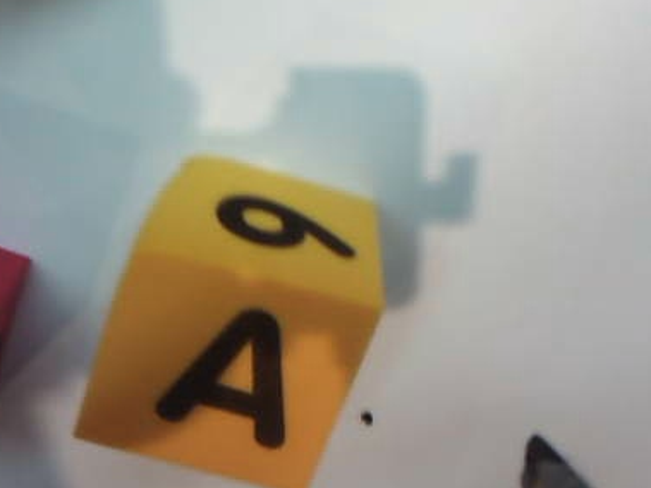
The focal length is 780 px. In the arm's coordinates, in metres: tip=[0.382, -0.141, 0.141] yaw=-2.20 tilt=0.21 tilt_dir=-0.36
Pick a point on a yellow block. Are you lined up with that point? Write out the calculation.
Yellow block: at (232, 330)
Where the gripper would land: (291, 251)
Error right in the image ≈ -0.011 m
Error up in the image ≈ -0.014 m
Image right, in the arm's axes = (cos(yaw), sin(yaw)) = (cos(-2.20), sin(-2.20)) = (-0.589, -0.808)
Image up, in the arm's axes = (-sin(yaw), cos(yaw)) = (0.808, -0.589)
Move = error right * image right + error up * image up = -0.011 * (-0.589, -0.808) + (-0.014) * (0.808, -0.589) = (-0.005, 0.017) m
New position = tip + move = (0.382, -0.141) + (-0.005, 0.017) = (0.377, -0.124) m
Length of the move = sqrt((-0.005)^2 + 0.017^2) = 0.018 m
Lined up (within 0.02 m)? 0.018 < 0.02, so yes
